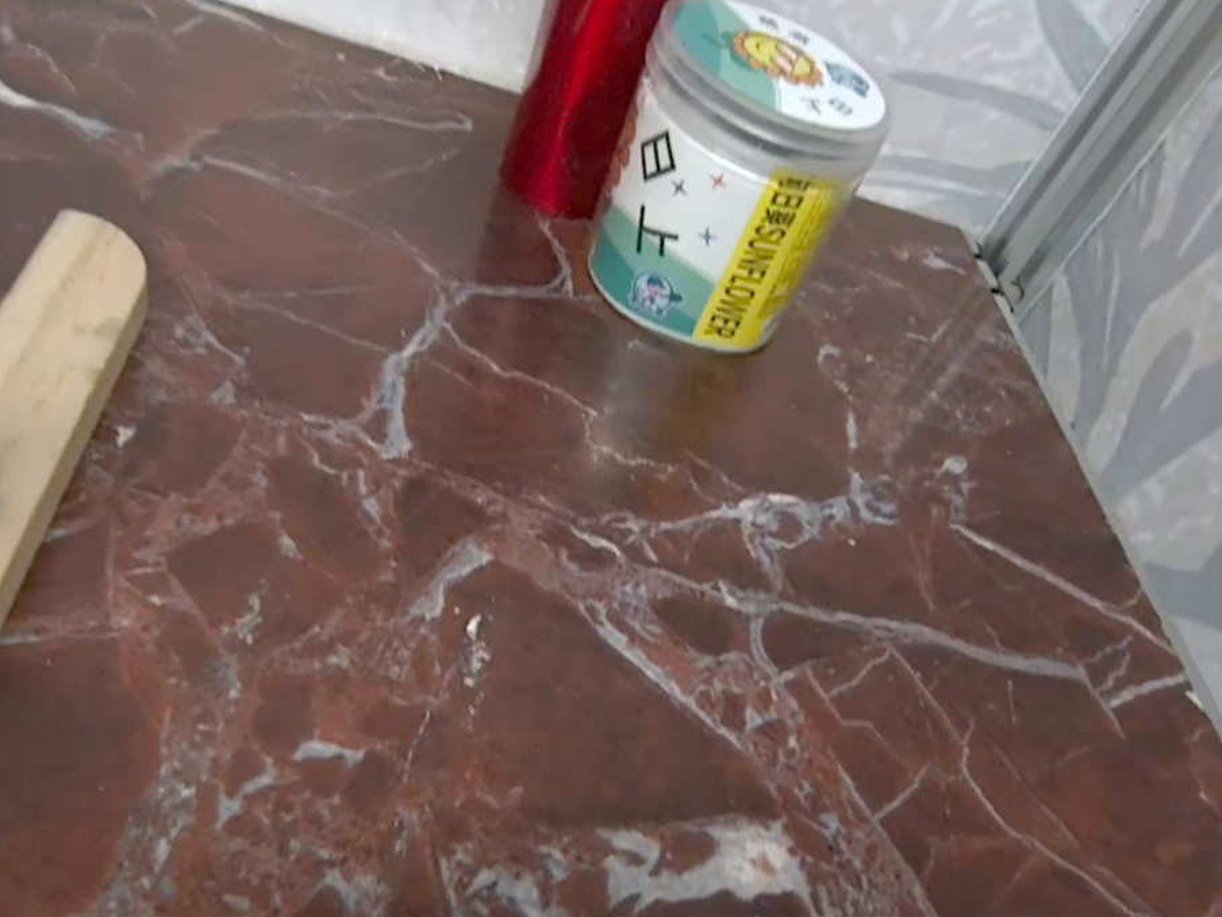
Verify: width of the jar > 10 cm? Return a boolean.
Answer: False
